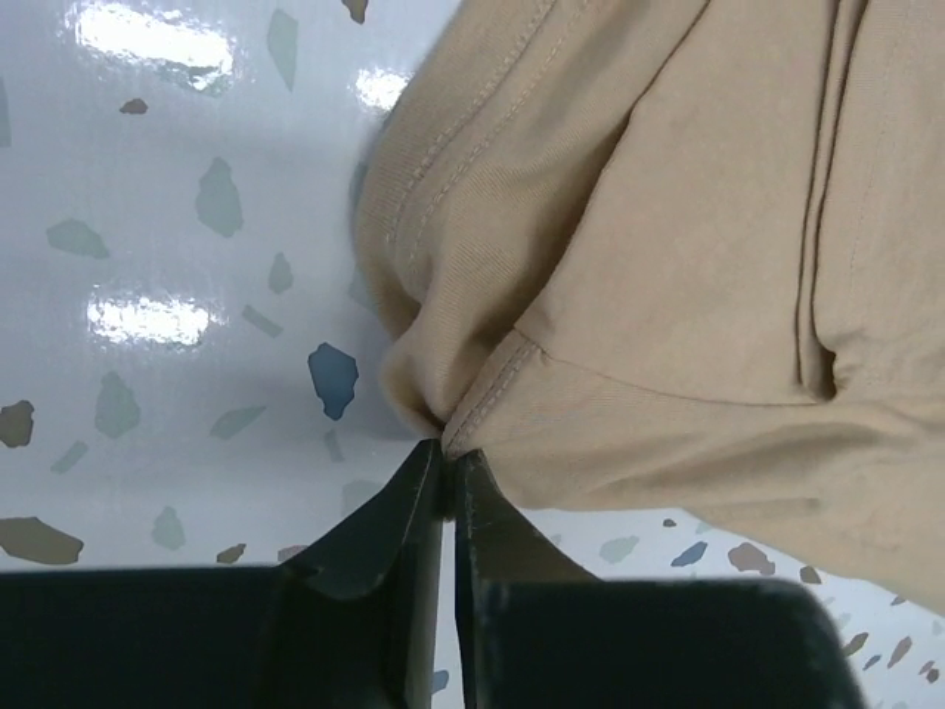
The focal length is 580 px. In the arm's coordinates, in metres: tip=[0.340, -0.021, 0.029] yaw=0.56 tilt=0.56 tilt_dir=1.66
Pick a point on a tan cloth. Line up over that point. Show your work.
Tan cloth: at (651, 222)
Spot straight below the gripper: (442, 437)
Error right in the image ≈ 0.061 m
Error up in the image ≈ 0.055 m
Image right, in the arm's axes = (cos(yaw), sin(yaw)) = (cos(0.56), sin(0.56)) = (0.847, 0.531)
Image up, in the arm's axes = (-sin(yaw), cos(yaw)) = (-0.531, 0.847)
Move = error right × image right + error up × image up = 0.061 × (0.847, 0.531) + 0.055 × (-0.531, 0.847) = (0.022, 0.079) m
Goal = tip + move = (0.340, -0.021) + (0.022, 0.079) = (0.362, 0.058) m
Length of the move = √(0.022² + 0.079²) = 0.082 m
Lined up to begin with (within 0.02 m)? 0.082 ≥ 0.02, so no
